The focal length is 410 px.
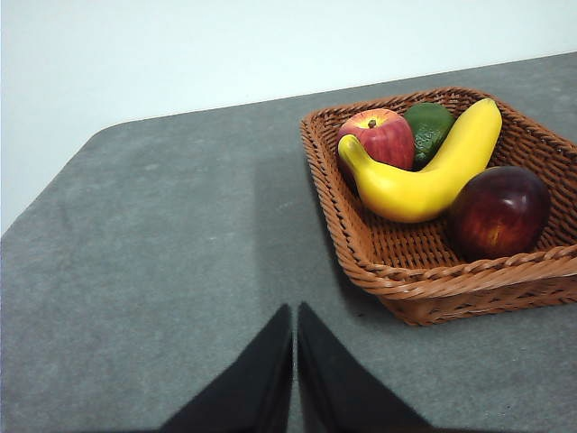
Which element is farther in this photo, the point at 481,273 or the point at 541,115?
the point at 541,115

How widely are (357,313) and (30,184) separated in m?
0.690

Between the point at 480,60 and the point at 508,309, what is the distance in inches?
23.40

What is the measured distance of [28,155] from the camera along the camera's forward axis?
2.289ft

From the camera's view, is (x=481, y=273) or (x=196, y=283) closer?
(x=481, y=273)

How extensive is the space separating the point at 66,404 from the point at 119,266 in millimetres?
131

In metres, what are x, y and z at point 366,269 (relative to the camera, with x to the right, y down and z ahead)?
(0.038, 0.028, 0.220)

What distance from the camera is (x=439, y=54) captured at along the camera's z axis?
696mm

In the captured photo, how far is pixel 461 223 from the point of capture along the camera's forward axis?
28.0 cm

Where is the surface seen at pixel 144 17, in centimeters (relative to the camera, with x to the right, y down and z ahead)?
(-22.3, -29.6, 61.0)

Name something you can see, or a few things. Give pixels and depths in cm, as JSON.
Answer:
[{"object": "wicker basket", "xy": [434, 287], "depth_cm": 20.8}, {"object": "banana", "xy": [431, 172], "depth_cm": 31.6}, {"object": "red apple", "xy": [380, 137], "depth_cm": 33.9}, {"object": "green fruit", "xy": [429, 128], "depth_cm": 38.1}]

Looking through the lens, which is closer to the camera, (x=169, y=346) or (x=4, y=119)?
(x=169, y=346)

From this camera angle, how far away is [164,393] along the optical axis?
24.3 centimetres

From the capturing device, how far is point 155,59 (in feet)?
2.114

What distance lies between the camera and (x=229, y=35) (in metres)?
0.637

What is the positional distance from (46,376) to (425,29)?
687 millimetres

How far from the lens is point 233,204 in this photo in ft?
1.386

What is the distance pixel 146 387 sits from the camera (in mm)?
248
